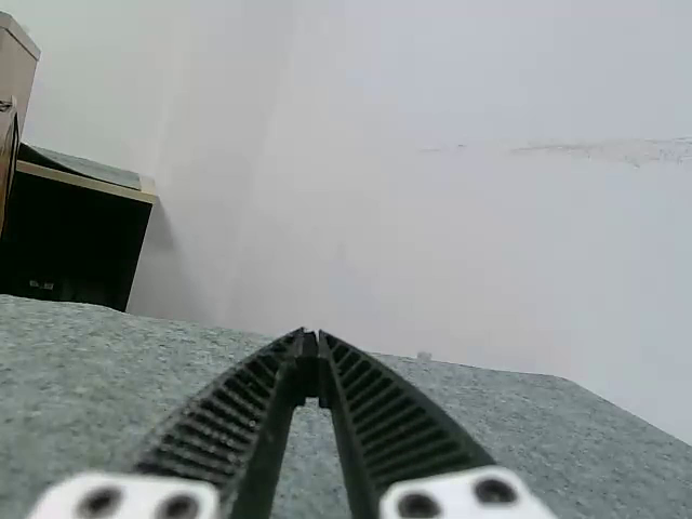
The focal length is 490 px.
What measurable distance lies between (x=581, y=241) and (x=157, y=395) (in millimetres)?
476

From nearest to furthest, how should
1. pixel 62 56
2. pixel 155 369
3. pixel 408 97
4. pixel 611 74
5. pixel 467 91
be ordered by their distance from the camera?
pixel 155 369 → pixel 611 74 → pixel 467 91 → pixel 408 97 → pixel 62 56

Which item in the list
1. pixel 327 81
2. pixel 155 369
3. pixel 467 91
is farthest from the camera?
pixel 327 81

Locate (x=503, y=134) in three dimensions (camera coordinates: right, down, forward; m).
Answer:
(0.215, -0.155, 0.649)

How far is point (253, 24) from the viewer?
122.1cm

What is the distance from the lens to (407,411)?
94mm

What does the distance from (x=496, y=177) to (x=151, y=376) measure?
0.528 meters

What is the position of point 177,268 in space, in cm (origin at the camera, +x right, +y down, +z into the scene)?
(-45.5, 4.5, 138.0)

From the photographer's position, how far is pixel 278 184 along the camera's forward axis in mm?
1093

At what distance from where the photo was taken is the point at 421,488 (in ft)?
0.243

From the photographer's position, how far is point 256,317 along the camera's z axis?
1093 millimetres

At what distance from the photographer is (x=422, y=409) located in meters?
0.094

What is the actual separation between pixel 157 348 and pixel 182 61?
1.329 m

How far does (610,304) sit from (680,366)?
0.083 metres

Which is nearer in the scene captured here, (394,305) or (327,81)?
(394,305)

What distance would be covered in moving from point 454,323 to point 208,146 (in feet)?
2.995

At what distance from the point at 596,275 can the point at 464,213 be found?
0.655 feet

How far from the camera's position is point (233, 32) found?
126.5cm

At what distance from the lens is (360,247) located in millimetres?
843

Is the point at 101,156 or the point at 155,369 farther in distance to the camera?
the point at 101,156

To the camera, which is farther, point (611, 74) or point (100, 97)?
point (100, 97)

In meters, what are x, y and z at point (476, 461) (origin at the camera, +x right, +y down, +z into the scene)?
(0.023, 0.034, 0.082)

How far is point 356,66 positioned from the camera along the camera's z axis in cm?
93.6
